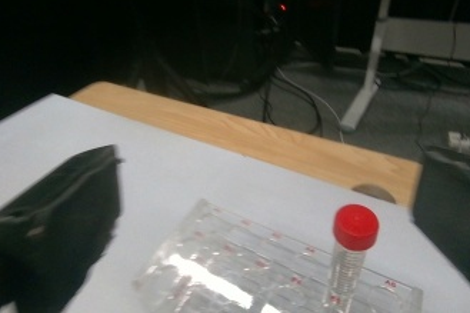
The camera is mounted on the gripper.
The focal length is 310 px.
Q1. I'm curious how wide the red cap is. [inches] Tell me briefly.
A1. Best guess: 0.8 inches.

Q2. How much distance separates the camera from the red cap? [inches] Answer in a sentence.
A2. The red cap sits about 5.9 inches away.

